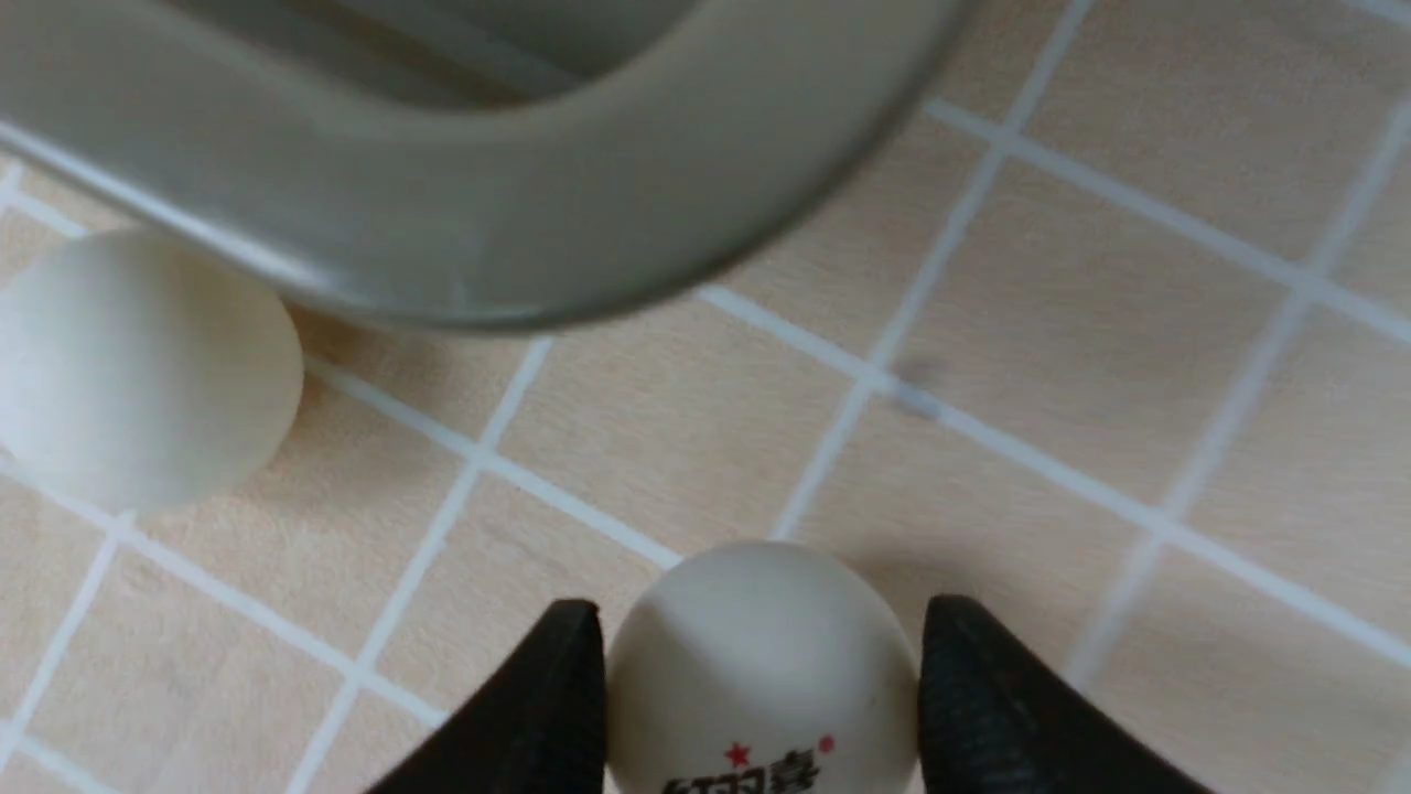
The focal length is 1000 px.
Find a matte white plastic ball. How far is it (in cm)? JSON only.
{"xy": [762, 660], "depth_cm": 10.4}
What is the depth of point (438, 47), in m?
0.158
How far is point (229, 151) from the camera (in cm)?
6.7
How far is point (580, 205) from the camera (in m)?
0.064
